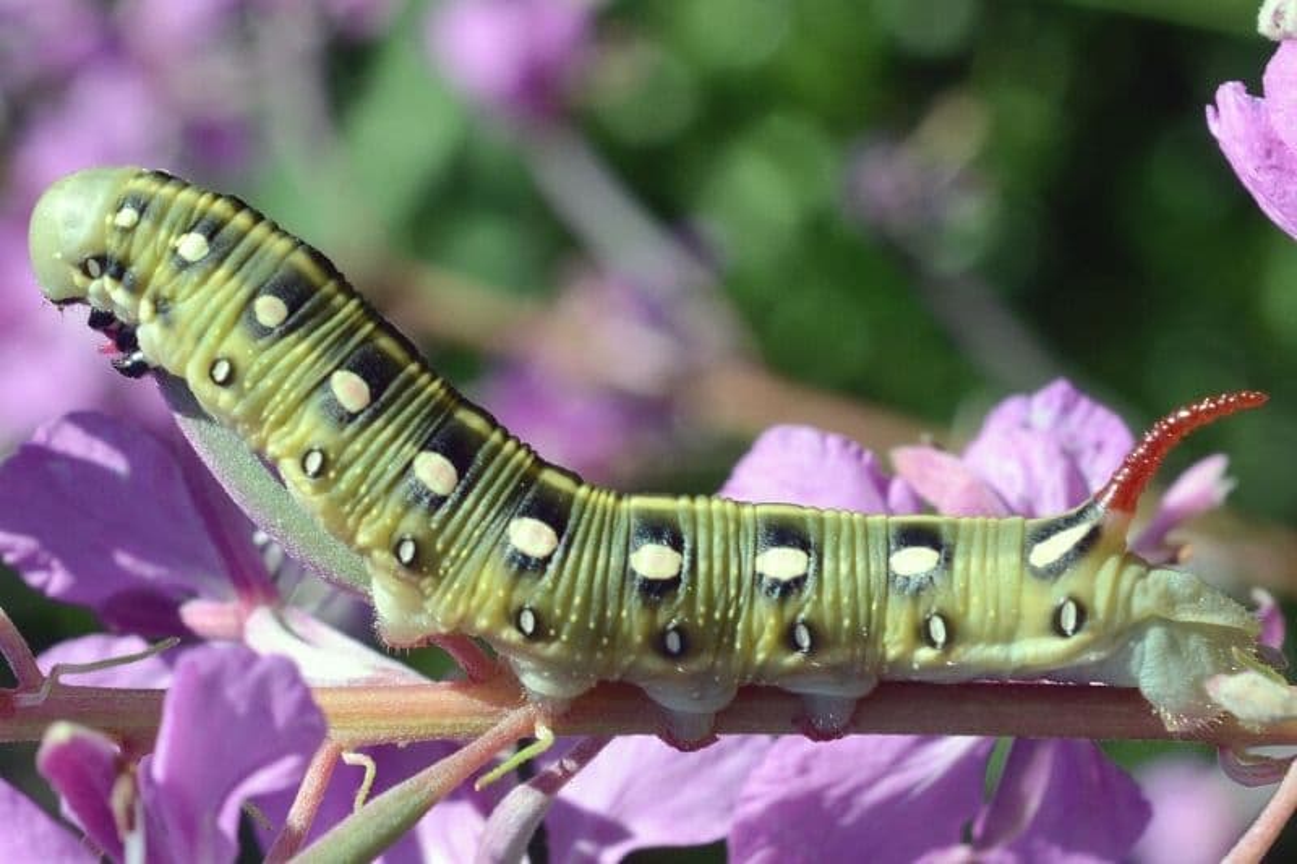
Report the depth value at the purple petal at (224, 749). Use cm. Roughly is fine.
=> Approximately 12 centimeters.
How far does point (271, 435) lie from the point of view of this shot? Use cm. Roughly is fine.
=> Approximately 14 centimeters.
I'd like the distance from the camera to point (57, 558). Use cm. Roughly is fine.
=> Approximately 15 centimeters.
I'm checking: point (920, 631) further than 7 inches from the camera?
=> No.
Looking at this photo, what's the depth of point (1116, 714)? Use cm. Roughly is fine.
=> Approximately 14 centimeters.
